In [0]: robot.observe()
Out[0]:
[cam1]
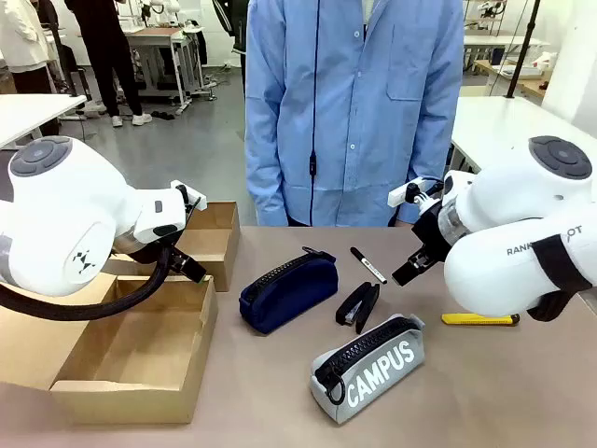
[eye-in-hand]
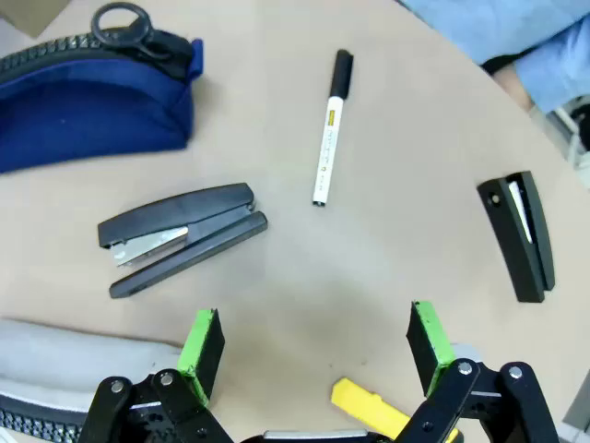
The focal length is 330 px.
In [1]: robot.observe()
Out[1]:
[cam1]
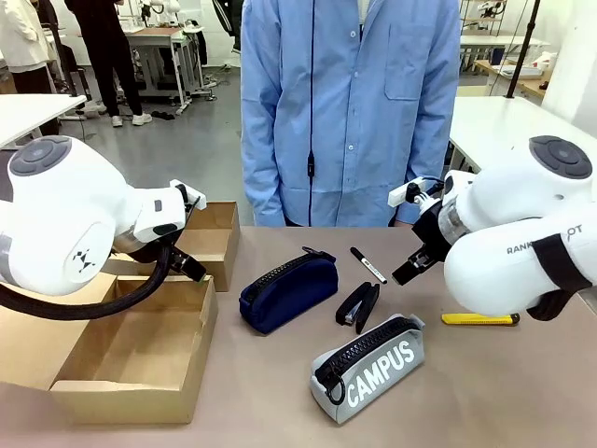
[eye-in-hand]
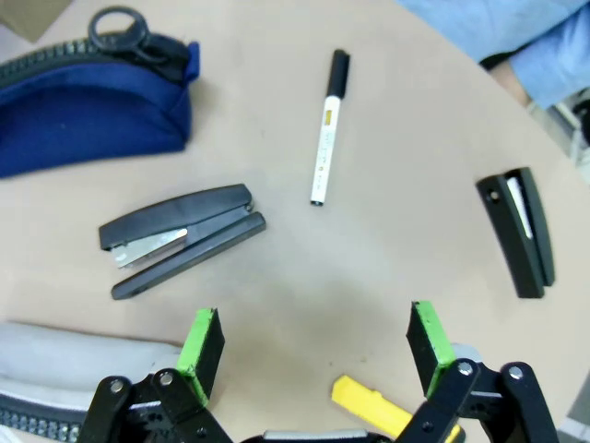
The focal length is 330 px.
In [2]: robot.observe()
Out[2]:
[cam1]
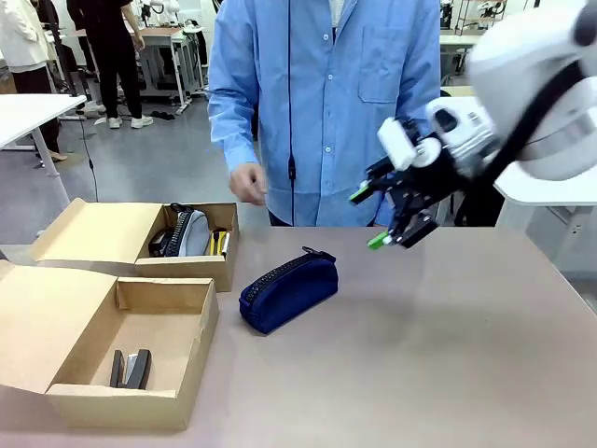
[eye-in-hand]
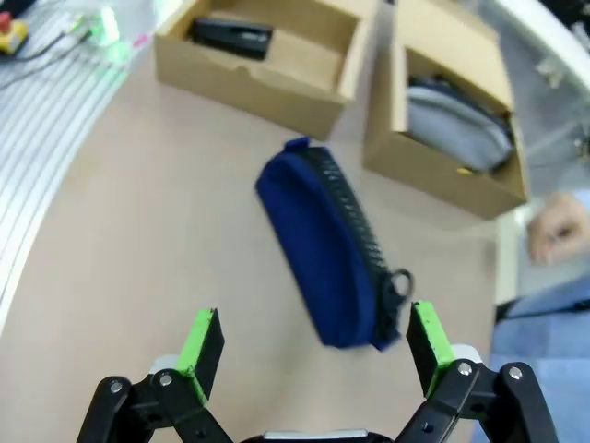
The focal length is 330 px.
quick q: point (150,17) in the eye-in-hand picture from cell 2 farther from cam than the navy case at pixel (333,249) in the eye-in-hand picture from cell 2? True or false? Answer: true
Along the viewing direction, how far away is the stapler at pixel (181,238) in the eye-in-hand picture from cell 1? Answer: about 225 millimetres
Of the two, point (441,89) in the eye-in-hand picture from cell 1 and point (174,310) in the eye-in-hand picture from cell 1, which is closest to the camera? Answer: point (174,310) in the eye-in-hand picture from cell 1
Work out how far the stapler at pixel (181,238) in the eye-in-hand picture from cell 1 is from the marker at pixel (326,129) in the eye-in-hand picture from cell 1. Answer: about 138 millimetres
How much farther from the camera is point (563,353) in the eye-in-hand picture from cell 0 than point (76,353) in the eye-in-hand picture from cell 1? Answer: 58 millimetres
